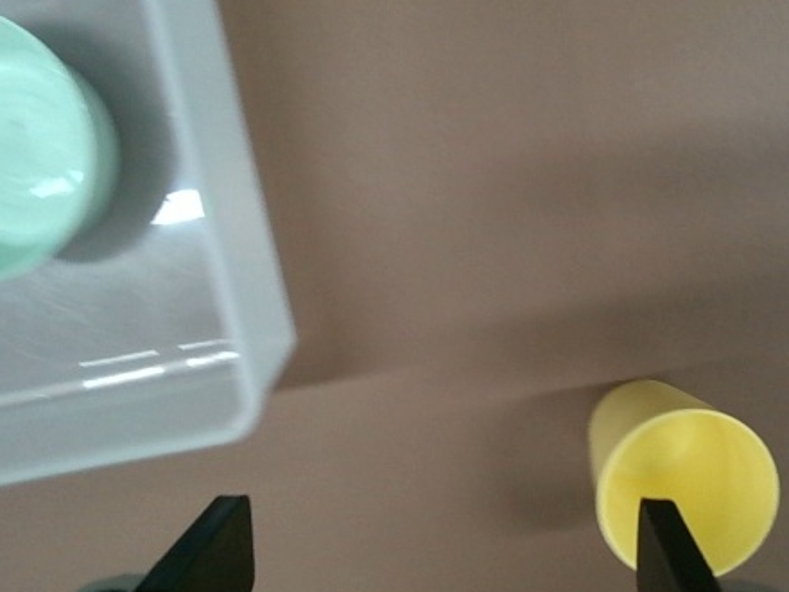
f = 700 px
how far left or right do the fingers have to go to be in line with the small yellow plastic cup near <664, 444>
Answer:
Right: 10.2 cm
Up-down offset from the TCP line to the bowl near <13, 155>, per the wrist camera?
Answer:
Up: 10.8 cm
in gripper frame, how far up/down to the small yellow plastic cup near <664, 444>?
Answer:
Down: 4.0 cm
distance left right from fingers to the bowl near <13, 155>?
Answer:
Left: 22.6 cm
